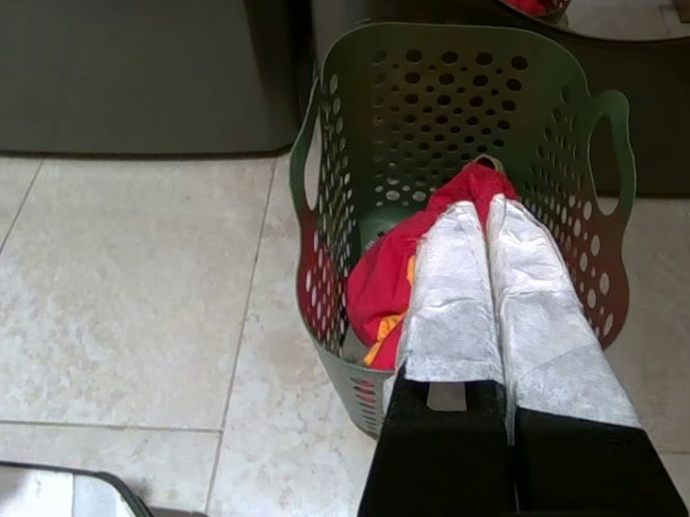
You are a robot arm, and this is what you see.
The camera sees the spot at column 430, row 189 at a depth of 87.0 cm.
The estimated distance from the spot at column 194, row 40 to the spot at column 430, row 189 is 36.7 cm.
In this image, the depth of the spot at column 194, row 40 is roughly 79.0 cm.
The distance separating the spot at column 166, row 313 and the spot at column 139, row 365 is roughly 7.7 cm.
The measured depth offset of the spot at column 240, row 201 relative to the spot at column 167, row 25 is 17.9 cm.
